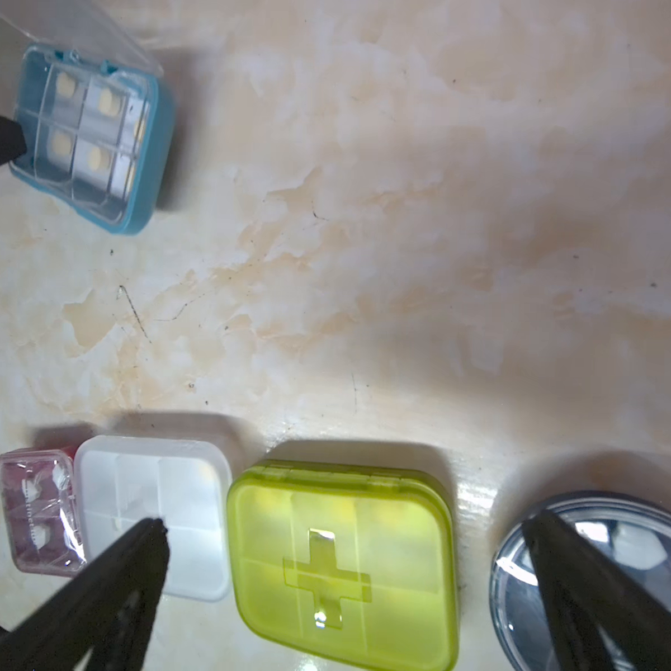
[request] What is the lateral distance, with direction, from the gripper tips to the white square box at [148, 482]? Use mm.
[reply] 100 millimeters left or so.
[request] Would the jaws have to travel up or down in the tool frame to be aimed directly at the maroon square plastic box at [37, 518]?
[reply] It's down in the gripper's frame.
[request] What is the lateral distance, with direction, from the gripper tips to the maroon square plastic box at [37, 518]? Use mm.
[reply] 186 millimeters left or so.
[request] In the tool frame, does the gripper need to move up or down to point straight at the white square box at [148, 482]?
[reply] Shift down.
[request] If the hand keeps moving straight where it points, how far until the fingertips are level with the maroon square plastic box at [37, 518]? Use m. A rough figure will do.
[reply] 0.09 meters or so.
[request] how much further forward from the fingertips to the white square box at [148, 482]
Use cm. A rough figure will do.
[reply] 7 centimeters along the approach axis.
